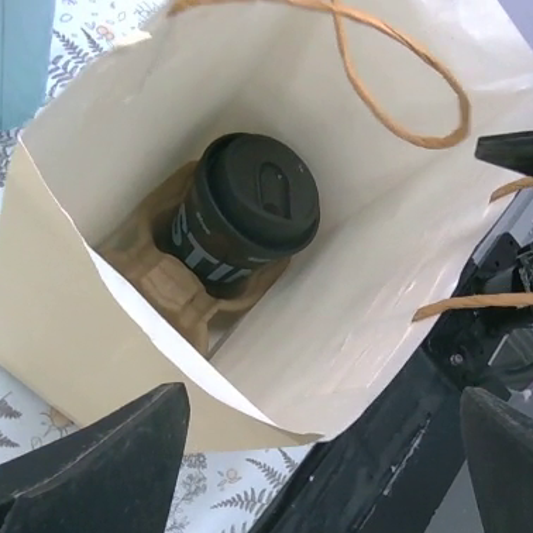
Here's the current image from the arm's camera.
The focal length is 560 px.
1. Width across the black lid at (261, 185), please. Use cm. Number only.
8.3
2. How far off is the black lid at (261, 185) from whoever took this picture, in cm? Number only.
34.2
